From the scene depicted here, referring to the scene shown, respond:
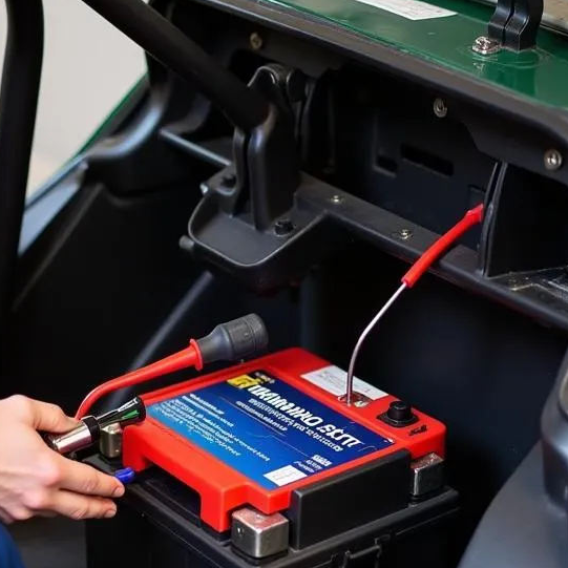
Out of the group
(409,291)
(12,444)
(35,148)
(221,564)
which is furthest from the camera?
(35,148)

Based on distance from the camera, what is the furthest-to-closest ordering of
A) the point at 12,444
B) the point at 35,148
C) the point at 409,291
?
1. the point at 35,148
2. the point at 409,291
3. the point at 12,444

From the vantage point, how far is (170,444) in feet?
4.64

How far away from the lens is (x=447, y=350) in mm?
1557

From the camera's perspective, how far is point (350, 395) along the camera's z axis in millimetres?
1493

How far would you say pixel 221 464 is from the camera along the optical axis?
1.38m

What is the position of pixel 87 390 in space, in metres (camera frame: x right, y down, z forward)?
(-0.24, 0.13, 1.76)

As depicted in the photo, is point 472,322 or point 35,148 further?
point 35,148

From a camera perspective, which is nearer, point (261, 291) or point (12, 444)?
point (12, 444)

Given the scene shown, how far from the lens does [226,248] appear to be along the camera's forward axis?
1.53 m

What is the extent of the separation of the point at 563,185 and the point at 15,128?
0.56m

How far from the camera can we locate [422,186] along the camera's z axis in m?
1.52

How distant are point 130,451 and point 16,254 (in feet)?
0.92

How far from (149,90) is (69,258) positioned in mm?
214

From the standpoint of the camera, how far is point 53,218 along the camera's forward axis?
1.67 metres

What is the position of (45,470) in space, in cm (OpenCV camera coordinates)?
(-19, 15, 113)

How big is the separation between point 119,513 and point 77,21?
5.11ft

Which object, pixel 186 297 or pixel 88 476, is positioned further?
pixel 186 297

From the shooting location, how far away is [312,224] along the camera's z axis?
1.49 m

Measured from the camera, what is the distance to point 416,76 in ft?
4.34

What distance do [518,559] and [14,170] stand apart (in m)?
0.68

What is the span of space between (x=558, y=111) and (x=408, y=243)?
241 mm

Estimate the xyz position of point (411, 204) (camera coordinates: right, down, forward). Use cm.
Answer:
(13, -8, 154)
